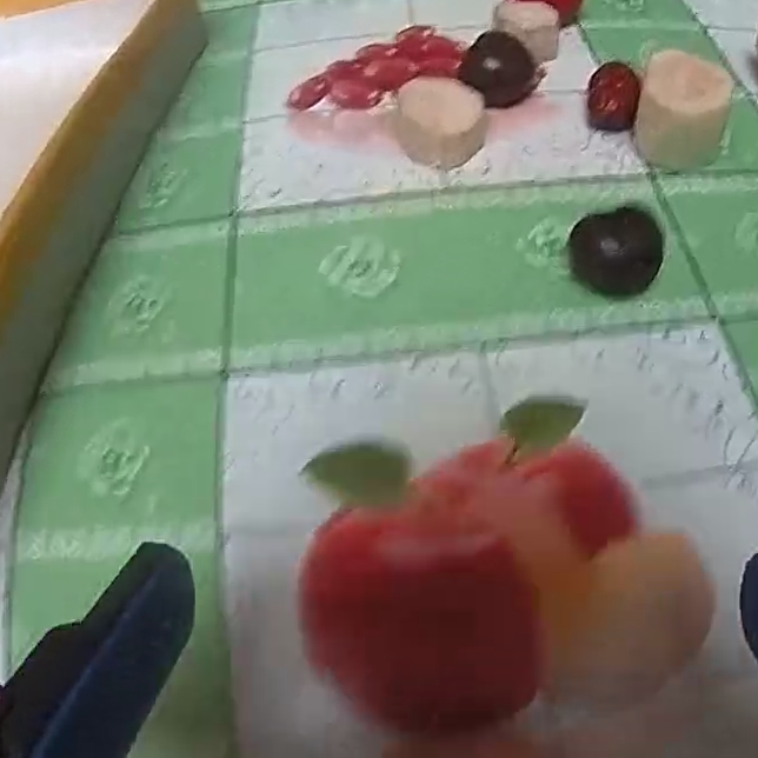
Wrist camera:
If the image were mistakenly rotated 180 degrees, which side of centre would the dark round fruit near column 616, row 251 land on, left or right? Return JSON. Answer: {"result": "left"}
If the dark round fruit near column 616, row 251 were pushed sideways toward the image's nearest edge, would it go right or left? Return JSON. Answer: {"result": "right"}
